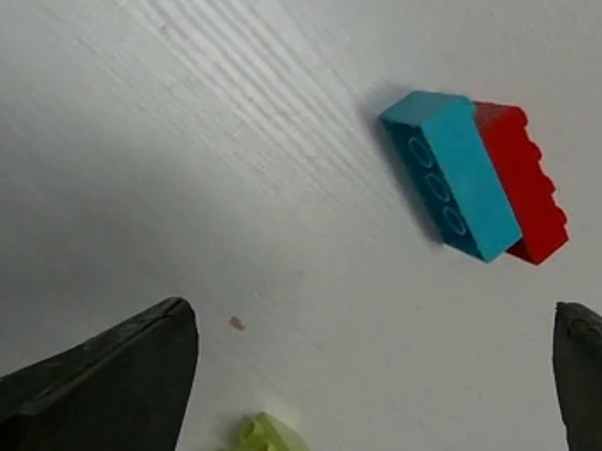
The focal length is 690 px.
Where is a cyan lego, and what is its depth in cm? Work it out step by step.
Position in the image: (431, 126)
Opposite edges: (416, 92), (501, 253)
Apparent span = √((501 − 416)² + (253 − 92)²) = 182 px
Real span ≈ 6.9 cm
Distance from the camera = focal length × real span / apparent span = 690 × 6.9 / 182 = 26.2 cm
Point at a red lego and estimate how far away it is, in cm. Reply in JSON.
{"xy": [517, 158], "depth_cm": 26.1}
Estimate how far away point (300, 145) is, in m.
0.252
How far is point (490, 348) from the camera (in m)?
0.319
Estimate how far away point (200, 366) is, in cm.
25.5
